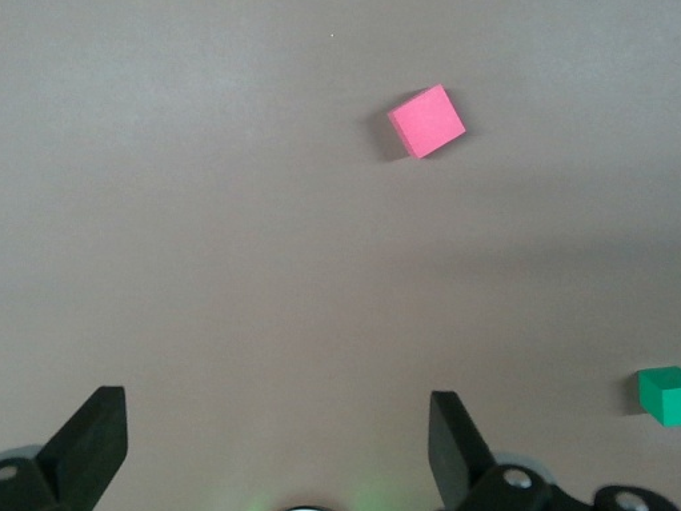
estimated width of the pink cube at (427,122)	0.065 meters.
